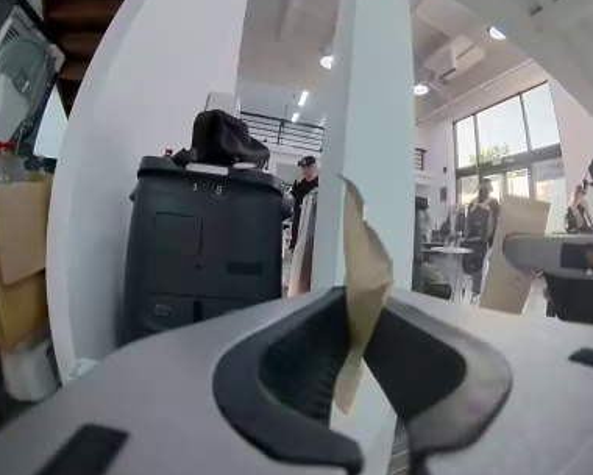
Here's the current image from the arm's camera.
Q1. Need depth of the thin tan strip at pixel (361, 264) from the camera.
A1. 80 mm.

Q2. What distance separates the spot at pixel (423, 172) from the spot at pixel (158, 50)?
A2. 7384 mm.

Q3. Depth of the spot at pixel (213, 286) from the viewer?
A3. 794 mm.

